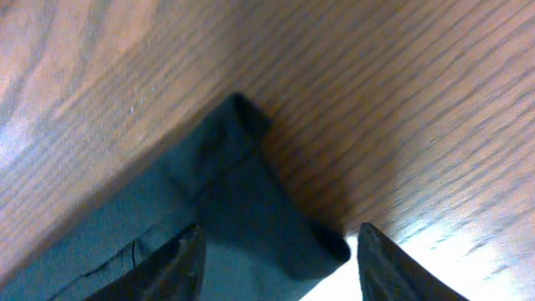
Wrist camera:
[INFO] pre-approach fingertip alignment for the black fabric at pixel 209,185: Left: 2.8cm / up: 0.8cm
[INFO] the black fabric at pixel 209,185 forward distance from tips along the approach axis: 2.3cm
